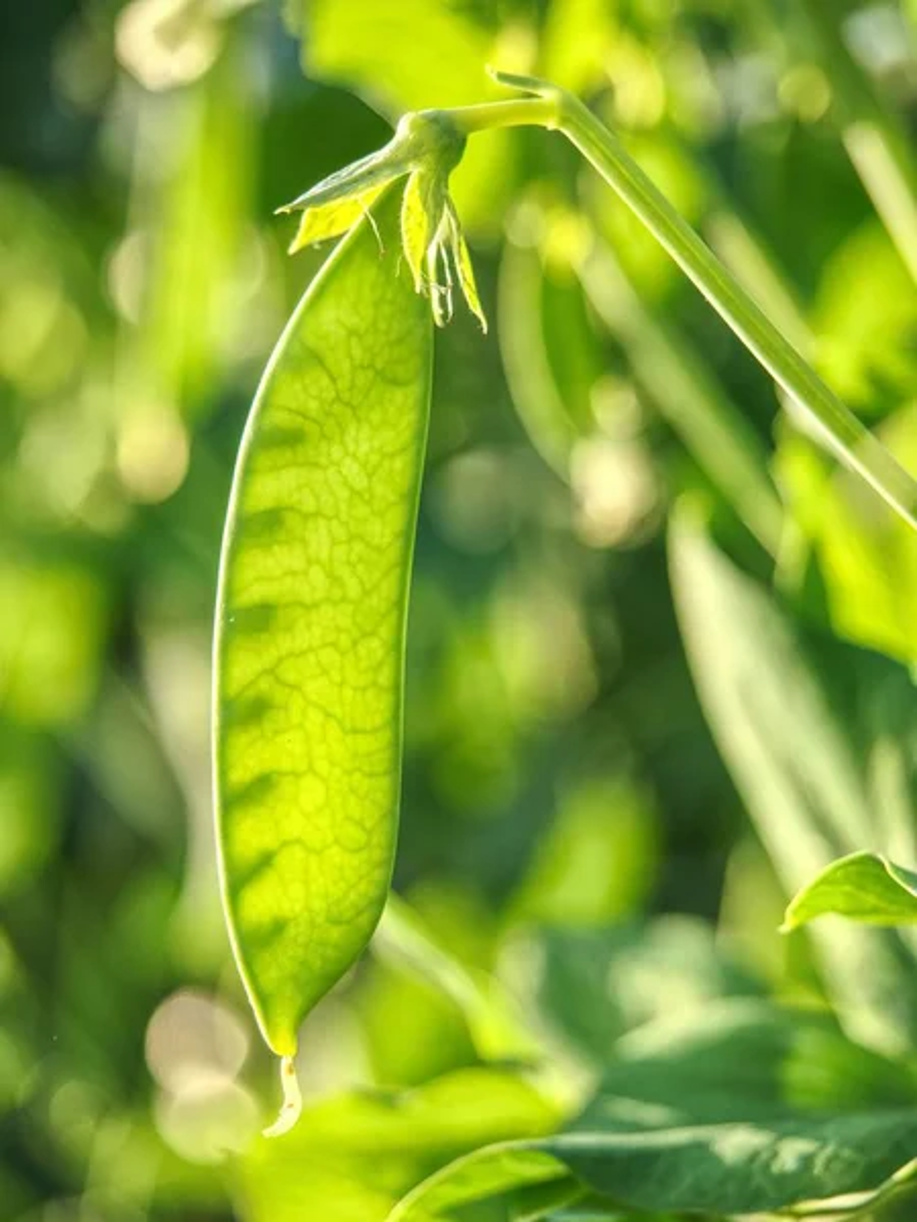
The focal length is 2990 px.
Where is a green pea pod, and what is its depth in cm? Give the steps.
Pixel: (320, 628)
Opposite edges: (280, 1125), (386, 196)
Size in the image = √((386 - 280)² + (1125 - 196)²) = 935 px
True size ≈ 7.8 cm
Distance from the camera = focal length × true size / size in the image = 2990 × 7.8 / 935 = 24.9 cm
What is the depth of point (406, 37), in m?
0.357
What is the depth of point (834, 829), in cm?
32.4
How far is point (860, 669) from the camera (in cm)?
32.2
